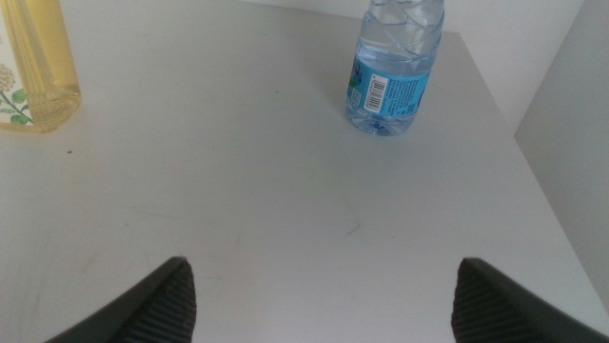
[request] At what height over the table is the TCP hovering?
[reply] 12.5 centimeters
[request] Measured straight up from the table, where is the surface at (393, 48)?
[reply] 8.2 centimeters
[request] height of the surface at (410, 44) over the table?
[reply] 8.8 centimeters
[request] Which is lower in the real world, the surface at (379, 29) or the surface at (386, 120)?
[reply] the surface at (386, 120)
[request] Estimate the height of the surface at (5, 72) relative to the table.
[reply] 5.0 centimeters
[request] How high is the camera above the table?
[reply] 22.6 centimeters
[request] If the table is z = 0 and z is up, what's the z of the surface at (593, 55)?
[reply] 3.5 centimeters
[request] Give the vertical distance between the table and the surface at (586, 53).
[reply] 3.1 centimeters
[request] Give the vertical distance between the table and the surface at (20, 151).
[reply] 0.0 centimeters
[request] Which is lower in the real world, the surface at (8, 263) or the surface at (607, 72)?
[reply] the surface at (8, 263)
